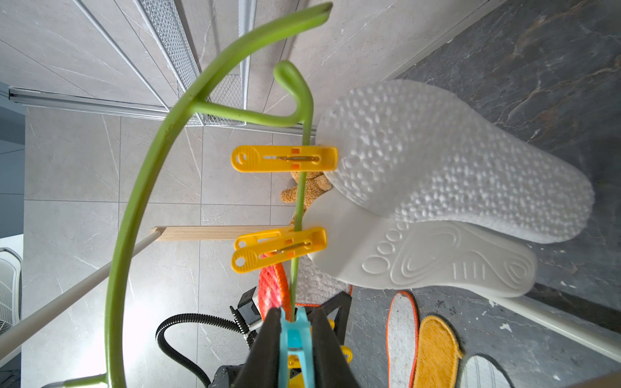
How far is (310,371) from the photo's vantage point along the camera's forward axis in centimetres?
7.4

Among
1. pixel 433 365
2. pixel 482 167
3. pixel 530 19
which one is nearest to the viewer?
pixel 482 167

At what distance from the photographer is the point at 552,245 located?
0.690 feet

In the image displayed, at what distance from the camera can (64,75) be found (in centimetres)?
52.5

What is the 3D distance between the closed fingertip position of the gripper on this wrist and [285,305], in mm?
51

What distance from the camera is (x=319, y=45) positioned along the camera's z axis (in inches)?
14.90

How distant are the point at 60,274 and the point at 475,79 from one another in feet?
3.732

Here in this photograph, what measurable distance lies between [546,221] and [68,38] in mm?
683

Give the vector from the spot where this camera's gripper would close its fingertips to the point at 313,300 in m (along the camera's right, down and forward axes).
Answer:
(0.018, 0.079, 0.191)

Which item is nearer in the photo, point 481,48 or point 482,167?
point 482,167

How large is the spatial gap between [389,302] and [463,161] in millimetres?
400

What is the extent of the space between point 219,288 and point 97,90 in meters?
0.679

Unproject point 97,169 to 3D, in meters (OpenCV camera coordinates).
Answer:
(-0.652, -0.075, 0.704)

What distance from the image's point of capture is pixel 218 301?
2.634 ft

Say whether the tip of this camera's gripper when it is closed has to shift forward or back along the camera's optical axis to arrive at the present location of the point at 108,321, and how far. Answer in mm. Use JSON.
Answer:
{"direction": "forward", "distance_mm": 28}

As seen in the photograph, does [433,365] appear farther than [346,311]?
Yes

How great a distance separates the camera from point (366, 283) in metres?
0.139

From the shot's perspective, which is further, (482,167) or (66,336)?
(66,336)

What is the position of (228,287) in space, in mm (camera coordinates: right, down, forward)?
(-263, 323, 809)

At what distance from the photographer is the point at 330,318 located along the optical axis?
0.311 m

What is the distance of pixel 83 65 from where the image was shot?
0.479m

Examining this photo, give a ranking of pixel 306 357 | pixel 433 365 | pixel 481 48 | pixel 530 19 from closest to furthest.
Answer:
pixel 306 357
pixel 530 19
pixel 481 48
pixel 433 365

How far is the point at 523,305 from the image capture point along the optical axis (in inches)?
8.46

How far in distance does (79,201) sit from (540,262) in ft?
3.487

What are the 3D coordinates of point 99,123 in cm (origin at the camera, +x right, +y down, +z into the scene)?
(-64.4, -21.3, 70.1)

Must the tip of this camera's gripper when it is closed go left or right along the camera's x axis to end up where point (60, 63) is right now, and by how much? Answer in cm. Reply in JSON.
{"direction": "left", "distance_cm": 52.1}

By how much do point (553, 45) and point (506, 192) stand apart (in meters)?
0.212
